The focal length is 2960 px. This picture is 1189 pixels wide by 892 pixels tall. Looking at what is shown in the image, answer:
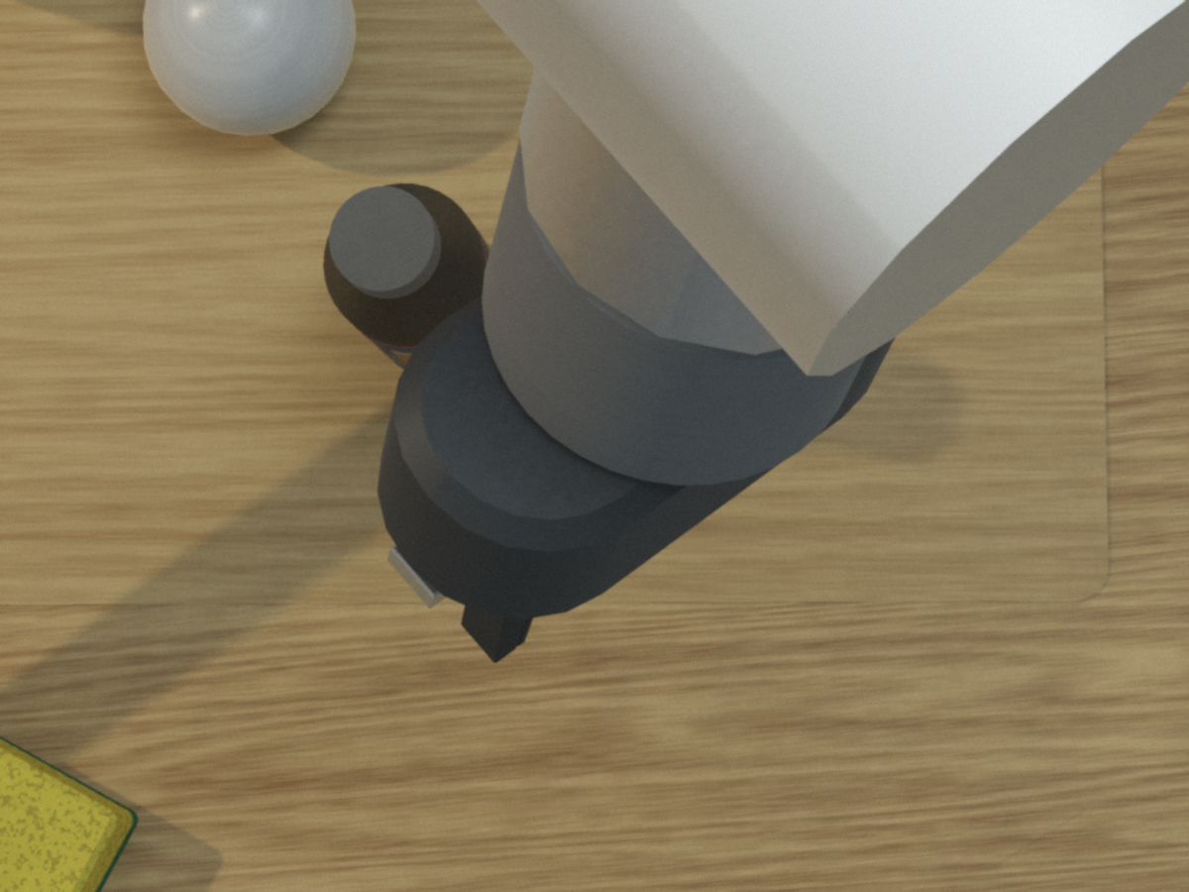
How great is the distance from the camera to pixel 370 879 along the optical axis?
0.932 meters

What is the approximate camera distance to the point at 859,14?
39.8 centimetres

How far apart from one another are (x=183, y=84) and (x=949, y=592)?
0.285 m

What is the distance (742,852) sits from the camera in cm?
92.1

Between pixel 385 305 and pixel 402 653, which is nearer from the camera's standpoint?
pixel 385 305

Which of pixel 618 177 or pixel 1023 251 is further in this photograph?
pixel 1023 251

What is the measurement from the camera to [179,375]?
0.956 m

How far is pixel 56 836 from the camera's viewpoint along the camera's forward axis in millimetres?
913

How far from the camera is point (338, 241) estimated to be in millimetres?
834

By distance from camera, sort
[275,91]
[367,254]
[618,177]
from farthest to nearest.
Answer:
[275,91] > [367,254] > [618,177]

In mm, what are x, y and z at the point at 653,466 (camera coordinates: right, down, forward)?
(11, 4, 529)

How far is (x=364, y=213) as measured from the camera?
835mm

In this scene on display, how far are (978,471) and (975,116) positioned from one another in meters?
0.541

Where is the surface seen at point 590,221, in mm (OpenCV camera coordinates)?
(-1, -36, 476)

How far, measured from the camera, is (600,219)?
473mm

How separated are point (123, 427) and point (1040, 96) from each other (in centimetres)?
60.3

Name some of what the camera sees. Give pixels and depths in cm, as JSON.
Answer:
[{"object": "bottle", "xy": [402, 264], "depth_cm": 83.2}]

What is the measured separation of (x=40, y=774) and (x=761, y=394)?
0.470 m
